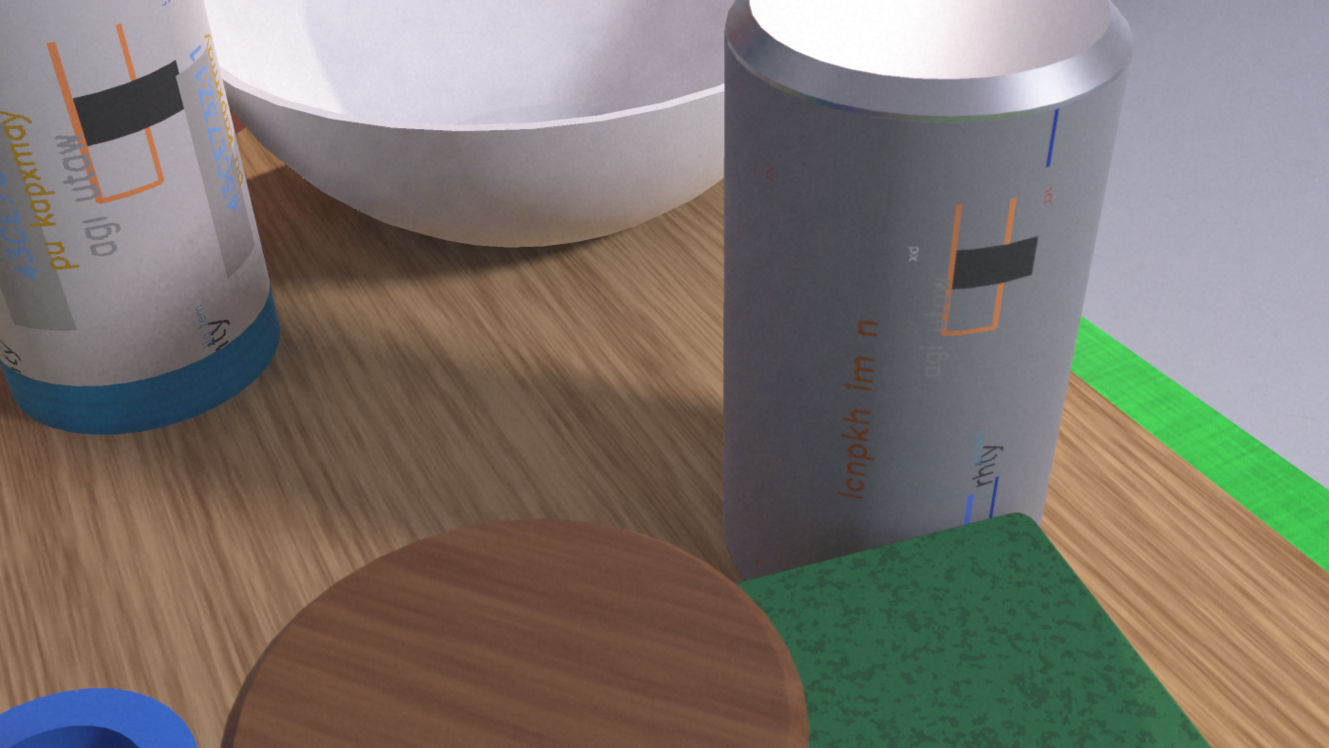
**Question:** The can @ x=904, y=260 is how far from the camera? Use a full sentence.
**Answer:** From where the picture was taken, the can @ x=904, y=260 is about 21.9 cm away.

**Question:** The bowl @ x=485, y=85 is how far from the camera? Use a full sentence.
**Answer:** From where the picture was taken, the bowl @ x=485, y=85 is about 46.6 cm away.

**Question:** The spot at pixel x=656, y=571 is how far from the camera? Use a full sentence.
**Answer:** From where the picture was taken, the spot at pixel x=656, y=571 is about 15.4 cm away.

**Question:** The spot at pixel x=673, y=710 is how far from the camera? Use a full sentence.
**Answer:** From where the picture was taken, the spot at pixel x=673, y=710 is about 13.9 cm away.

